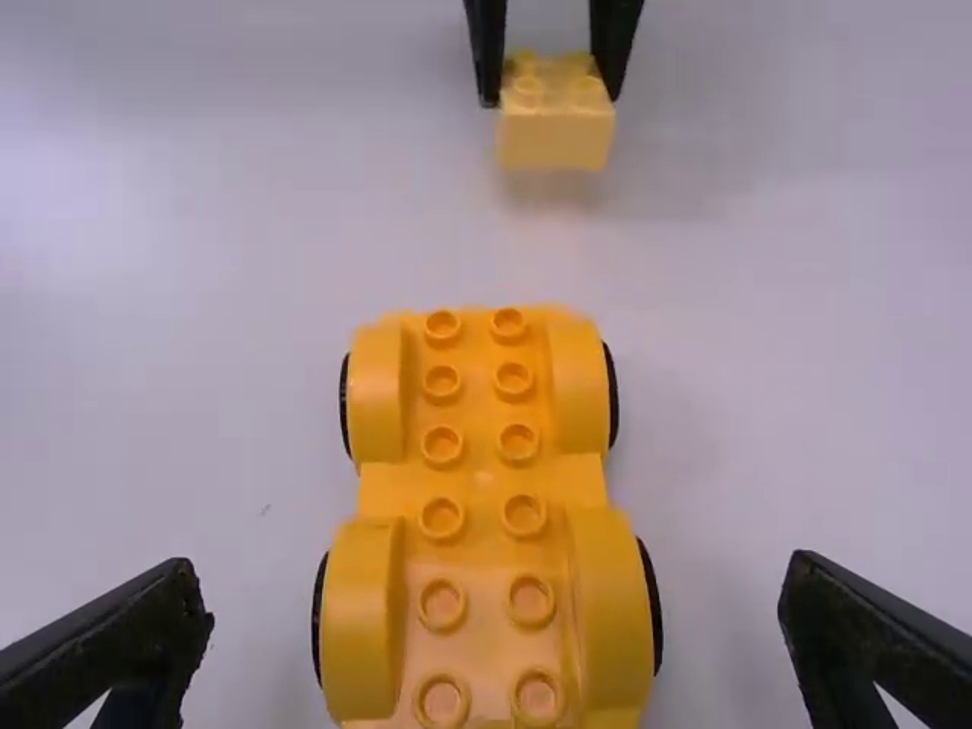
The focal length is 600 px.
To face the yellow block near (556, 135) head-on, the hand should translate 1.9cm to the right and 5.9cm up.
